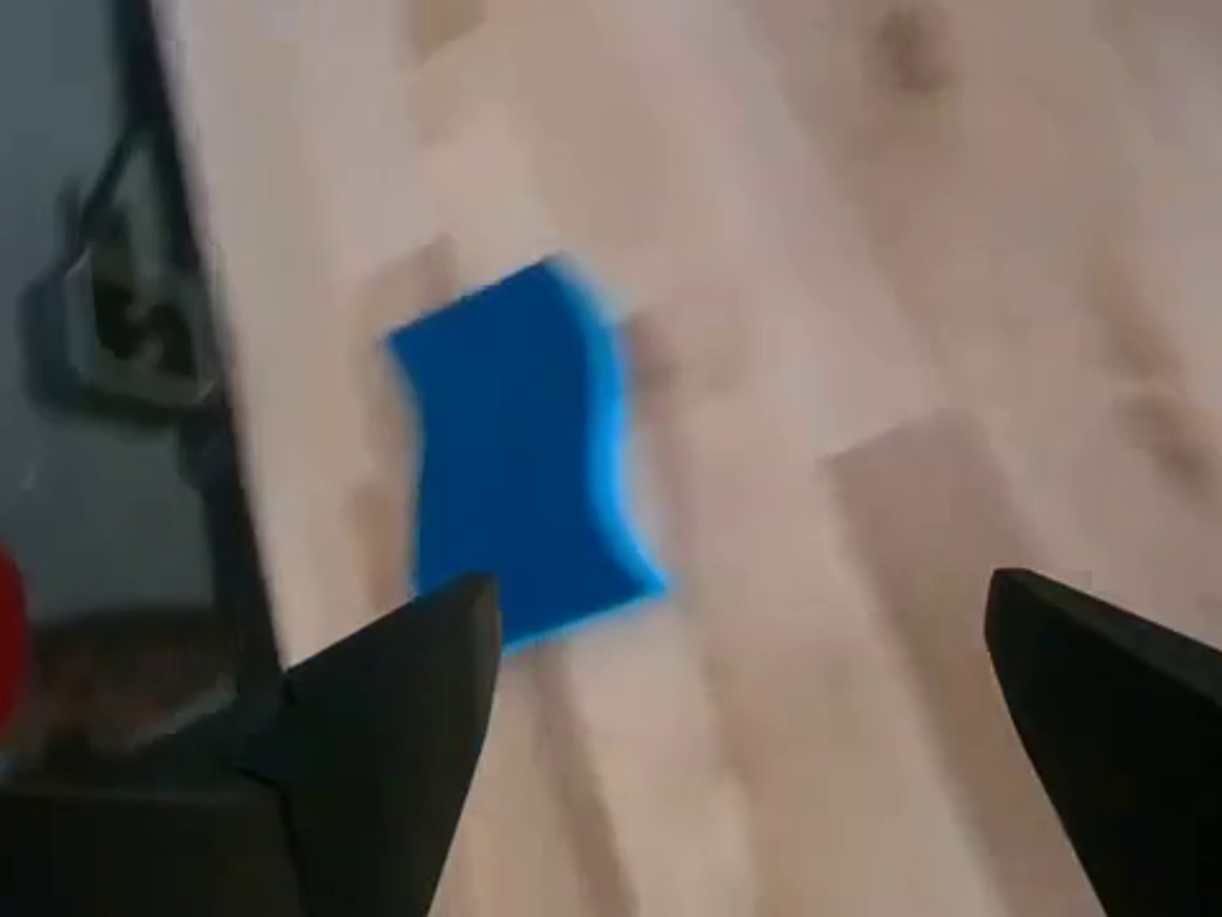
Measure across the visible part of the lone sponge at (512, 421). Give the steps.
Real span ~ 10.8 cm
Opposite edges: (488, 285), (550, 636)
Span in the image = sqrt((550 - 488)**2 + (636 - 285)**2) = 356 px
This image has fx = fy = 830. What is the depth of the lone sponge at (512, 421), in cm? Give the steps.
Depth = focal length * real span / span in the image = 830 * 10.8 / 356 = 25.2 cm
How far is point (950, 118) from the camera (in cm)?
23.1
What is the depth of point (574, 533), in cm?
22.8
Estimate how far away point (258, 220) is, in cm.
30.9
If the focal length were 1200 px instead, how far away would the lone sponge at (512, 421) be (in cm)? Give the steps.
Depth = focal length * real span / span in the image = 1200 * 10.8 / 356 = 36.4 cm
